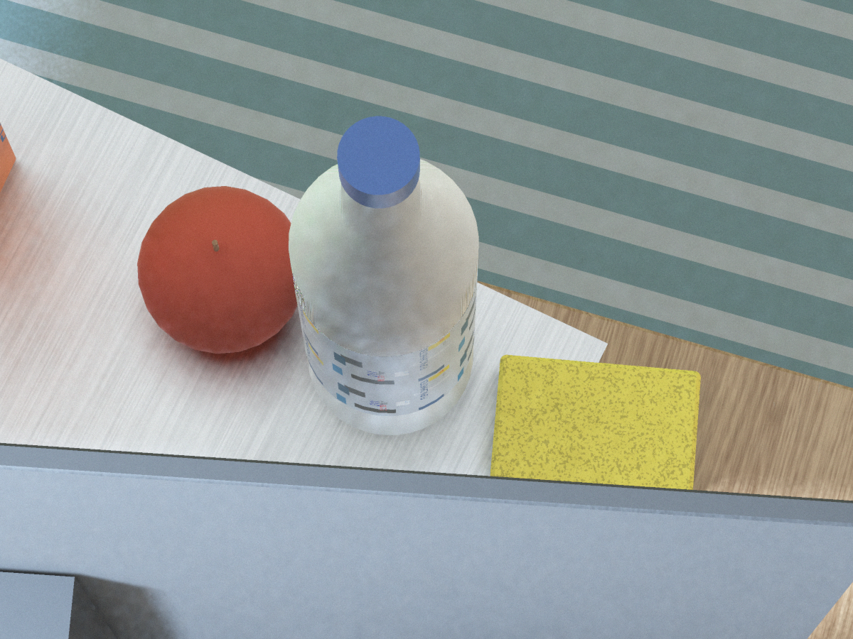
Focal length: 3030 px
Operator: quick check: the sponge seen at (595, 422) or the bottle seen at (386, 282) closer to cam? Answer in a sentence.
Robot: It's the bottle.
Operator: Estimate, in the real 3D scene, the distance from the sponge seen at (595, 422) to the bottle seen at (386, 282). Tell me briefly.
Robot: Straight line: 21 cm.
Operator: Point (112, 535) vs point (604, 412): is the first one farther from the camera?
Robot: No.
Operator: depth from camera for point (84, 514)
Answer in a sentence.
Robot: Point (84, 514) sits about 97 cm away.
